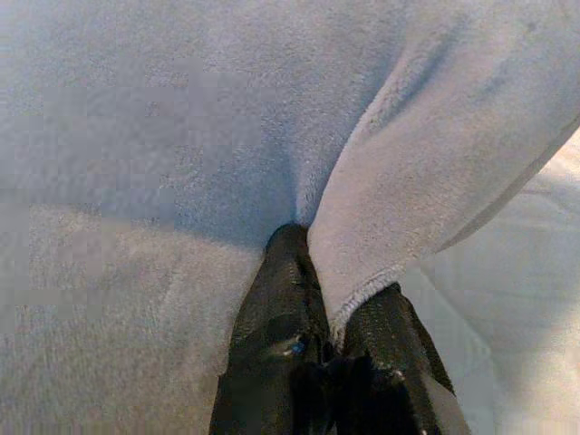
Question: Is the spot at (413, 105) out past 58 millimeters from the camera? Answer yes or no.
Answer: yes

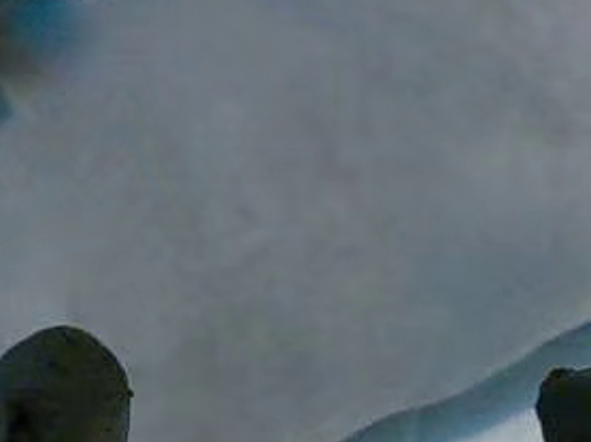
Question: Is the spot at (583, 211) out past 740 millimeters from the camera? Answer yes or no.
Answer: no

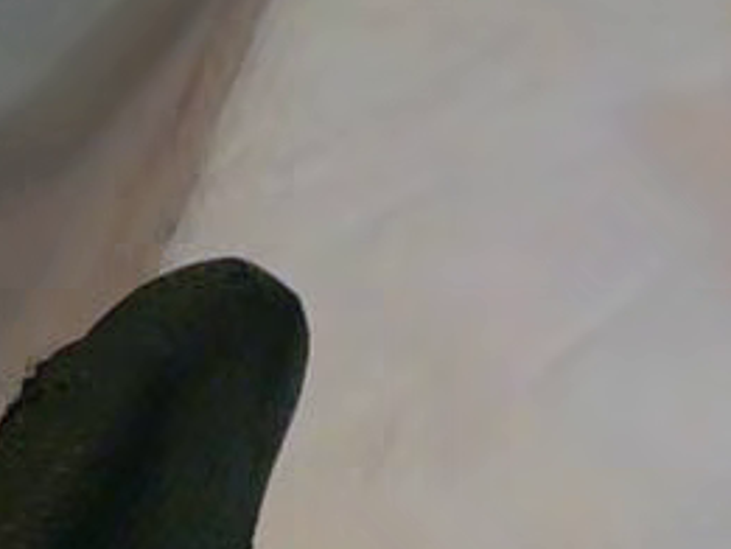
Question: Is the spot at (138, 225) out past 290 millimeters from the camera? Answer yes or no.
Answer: yes

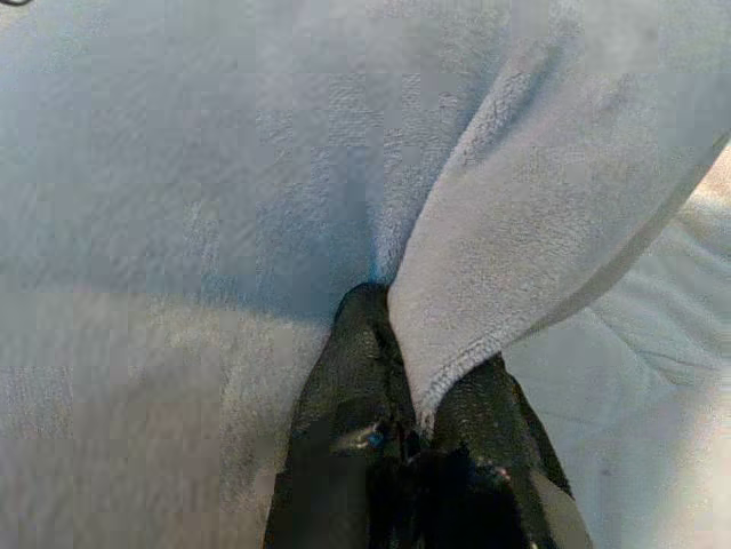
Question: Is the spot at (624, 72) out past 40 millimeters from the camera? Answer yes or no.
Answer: yes

